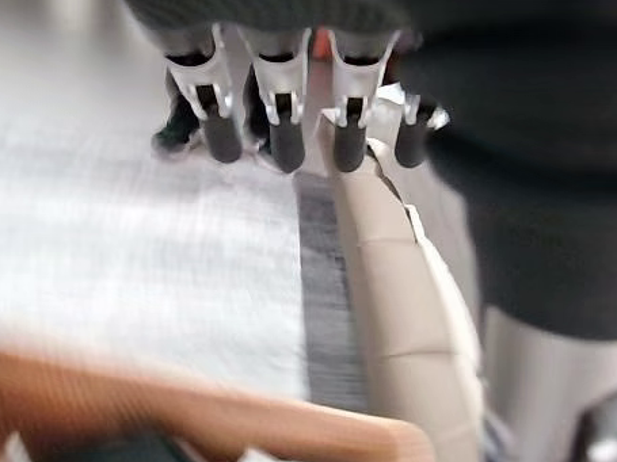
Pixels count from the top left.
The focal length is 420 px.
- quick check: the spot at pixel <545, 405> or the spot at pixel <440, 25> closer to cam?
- The spot at pixel <440, 25>.
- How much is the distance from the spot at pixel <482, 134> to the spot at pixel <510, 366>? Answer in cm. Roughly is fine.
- About 5 cm.
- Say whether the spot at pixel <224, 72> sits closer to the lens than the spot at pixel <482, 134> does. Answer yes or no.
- No.
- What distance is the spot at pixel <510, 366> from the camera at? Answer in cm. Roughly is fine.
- About 9 cm.
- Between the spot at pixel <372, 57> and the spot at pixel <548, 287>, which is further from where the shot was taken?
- The spot at pixel <372, 57>.
